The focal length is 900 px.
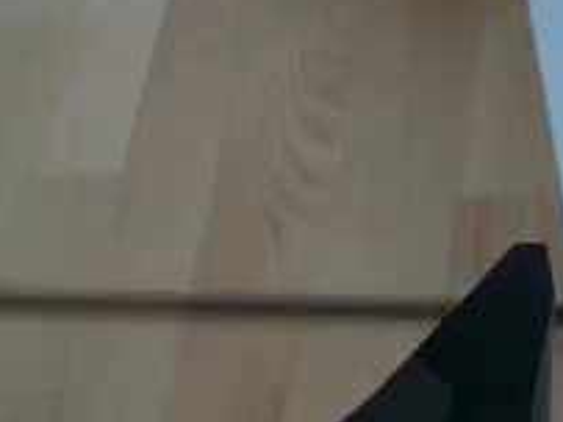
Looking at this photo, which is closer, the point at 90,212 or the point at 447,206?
the point at 447,206

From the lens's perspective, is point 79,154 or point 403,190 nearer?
point 403,190

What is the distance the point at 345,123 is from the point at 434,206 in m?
0.049

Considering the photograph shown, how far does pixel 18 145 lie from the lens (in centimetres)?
40.6

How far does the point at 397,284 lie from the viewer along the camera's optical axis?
0.855 ft

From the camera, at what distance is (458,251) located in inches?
9.87

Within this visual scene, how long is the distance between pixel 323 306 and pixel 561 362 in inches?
3.14

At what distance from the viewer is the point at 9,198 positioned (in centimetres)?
39.5

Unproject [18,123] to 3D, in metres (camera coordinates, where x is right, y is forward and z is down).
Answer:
(-0.108, 0.412, -0.038)

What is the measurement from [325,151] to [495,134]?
0.202ft

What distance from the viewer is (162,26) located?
0.376 meters

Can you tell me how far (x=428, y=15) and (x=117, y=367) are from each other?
0.508ft

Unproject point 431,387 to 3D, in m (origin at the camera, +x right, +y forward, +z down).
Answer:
(0.012, 0.071, 0.014)

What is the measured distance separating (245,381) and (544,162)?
0.112m

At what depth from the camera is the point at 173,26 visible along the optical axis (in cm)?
37.1

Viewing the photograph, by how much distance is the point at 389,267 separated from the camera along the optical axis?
0.265m

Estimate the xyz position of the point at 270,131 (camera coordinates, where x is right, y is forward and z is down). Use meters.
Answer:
(-0.003, 0.316, -0.027)

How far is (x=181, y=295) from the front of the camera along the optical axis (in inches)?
12.38

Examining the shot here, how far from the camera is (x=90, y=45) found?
1.316ft

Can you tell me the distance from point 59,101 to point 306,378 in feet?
0.615
